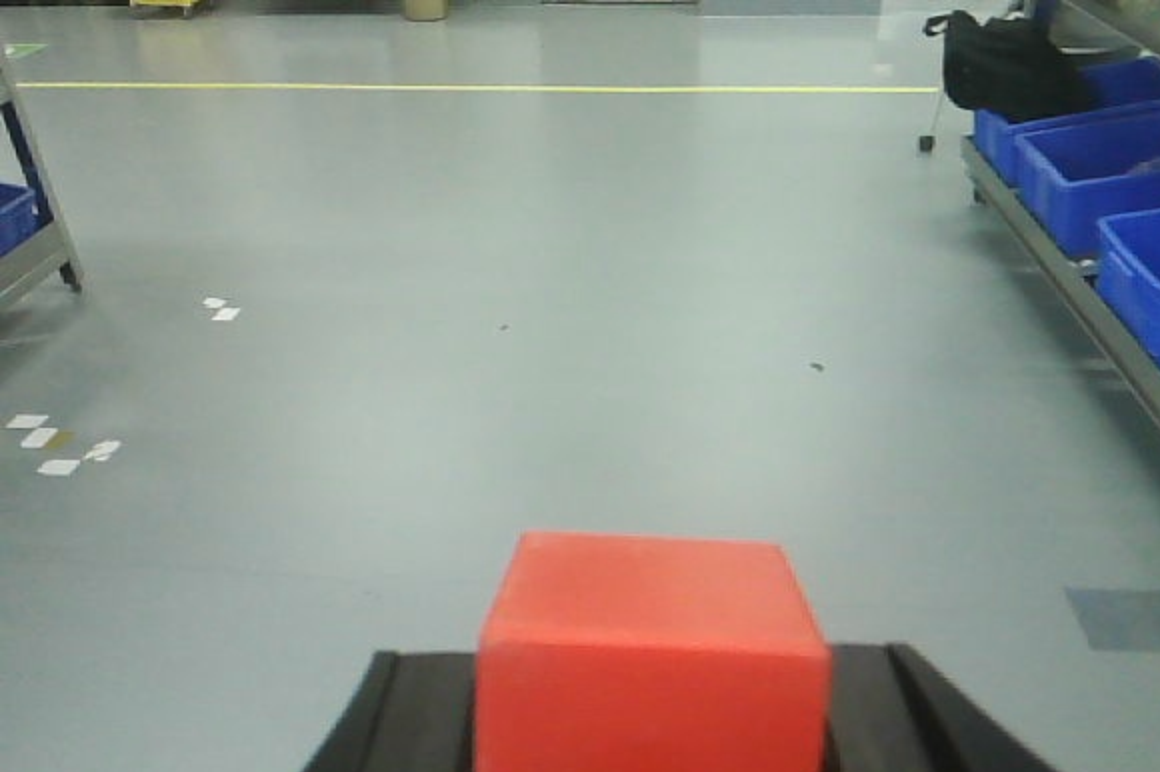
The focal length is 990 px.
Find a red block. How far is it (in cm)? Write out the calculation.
Position in the image: (655, 671)
Opposite edges: (477, 735), (820, 751)
Size in pixels = √((820 - 477)² + (751 - 735)²) = 343 px
Real size ≈ 3.4 cm
Depth = focal length · real size / size in pixels = 990 · 3.4 / 343 = 9.8 cm
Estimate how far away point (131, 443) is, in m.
1.99
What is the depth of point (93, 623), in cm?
157.2
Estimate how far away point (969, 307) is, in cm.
227.9
